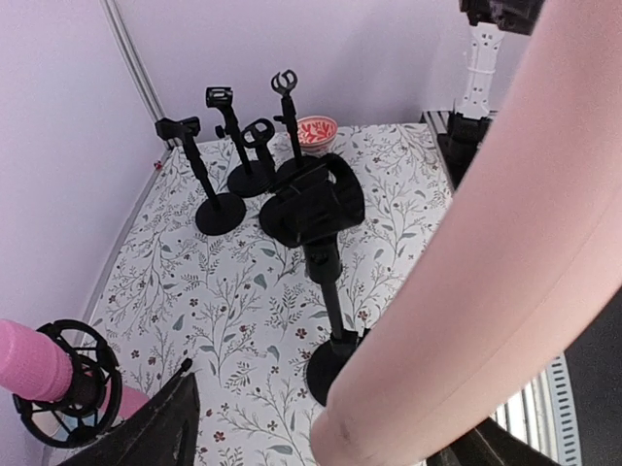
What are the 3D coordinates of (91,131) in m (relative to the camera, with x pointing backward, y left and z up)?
(-0.615, 0.485, 0.218)

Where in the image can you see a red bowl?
(315, 129)

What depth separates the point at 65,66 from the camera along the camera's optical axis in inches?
20.11

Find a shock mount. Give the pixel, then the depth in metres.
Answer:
(90, 388), 0.182 metres

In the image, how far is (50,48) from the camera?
0.458m

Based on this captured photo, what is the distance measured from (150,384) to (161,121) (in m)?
0.435

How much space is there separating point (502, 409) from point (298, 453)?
280mm

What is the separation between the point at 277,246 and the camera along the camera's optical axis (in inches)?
23.55

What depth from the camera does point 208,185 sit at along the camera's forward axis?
1.985ft

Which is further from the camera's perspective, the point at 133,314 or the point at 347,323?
the point at 133,314

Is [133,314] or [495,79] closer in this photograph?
[133,314]

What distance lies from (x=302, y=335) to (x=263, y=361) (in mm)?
70

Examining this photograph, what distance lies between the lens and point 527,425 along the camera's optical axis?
0.324 meters

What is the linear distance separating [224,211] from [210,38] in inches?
17.14

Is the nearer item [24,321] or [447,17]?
[24,321]

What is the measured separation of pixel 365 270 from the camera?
53.4 centimetres

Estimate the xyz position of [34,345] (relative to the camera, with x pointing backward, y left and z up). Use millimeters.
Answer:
(-140, 160, -68)

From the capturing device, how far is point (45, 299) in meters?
0.475

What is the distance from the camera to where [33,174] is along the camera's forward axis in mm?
462
